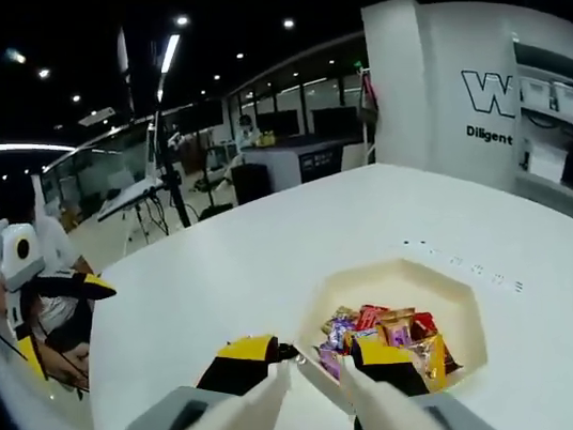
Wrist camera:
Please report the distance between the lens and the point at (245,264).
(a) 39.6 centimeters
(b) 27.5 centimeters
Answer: a
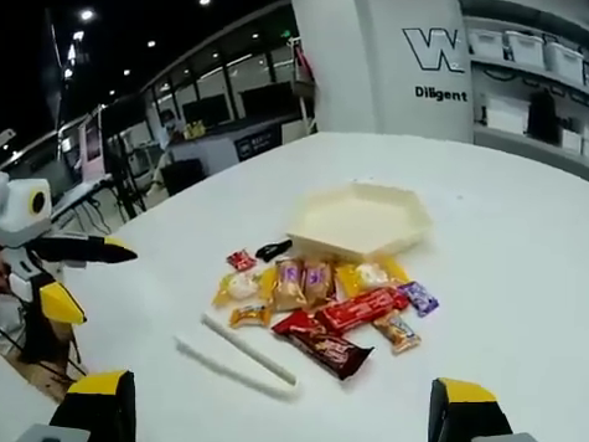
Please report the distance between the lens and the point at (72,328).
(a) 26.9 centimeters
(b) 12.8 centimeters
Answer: a
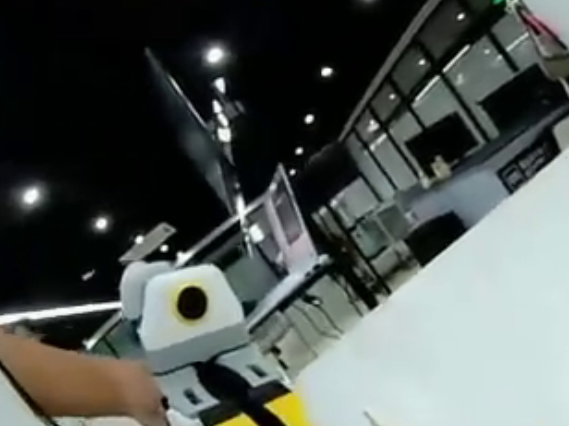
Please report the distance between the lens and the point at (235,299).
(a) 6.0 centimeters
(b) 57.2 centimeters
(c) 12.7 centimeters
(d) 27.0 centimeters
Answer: d
